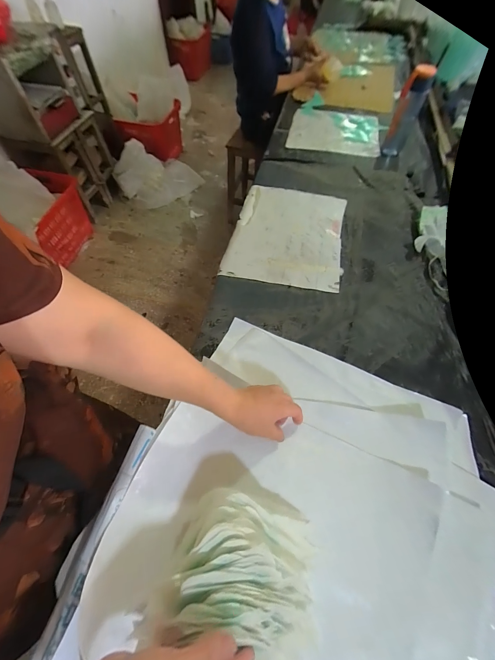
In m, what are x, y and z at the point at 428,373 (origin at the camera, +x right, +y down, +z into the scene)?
(0.359, 0.086, 0.531)

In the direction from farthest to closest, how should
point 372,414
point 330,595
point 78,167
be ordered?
point 78,167 → point 372,414 → point 330,595

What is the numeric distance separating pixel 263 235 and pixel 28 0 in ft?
7.096

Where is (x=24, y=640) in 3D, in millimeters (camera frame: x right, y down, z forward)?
(-320, 446, 384)

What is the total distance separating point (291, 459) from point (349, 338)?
271 mm

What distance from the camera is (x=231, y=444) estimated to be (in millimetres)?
454

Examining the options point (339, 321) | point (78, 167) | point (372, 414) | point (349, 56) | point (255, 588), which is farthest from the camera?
point (78, 167)

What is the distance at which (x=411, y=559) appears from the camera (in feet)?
1.200

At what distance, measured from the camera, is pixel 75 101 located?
1604 millimetres

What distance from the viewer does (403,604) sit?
13.77 inches

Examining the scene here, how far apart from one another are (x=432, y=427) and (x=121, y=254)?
1.895 metres

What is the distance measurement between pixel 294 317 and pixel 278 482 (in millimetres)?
323

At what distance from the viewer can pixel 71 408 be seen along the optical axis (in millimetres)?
366

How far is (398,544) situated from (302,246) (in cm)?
62.7

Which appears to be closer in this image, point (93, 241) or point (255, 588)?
point (255, 588)

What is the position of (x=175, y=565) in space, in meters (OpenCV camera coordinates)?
(-0.087, 0.287, 0.326)

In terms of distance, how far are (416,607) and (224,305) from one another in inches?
22.32

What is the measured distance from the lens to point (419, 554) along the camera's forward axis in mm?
367

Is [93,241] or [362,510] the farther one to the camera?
[93,241]

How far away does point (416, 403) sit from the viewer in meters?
0.484

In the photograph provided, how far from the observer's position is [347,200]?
810 mm

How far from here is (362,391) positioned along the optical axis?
50.6 centimetres

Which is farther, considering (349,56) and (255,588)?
(349,56)
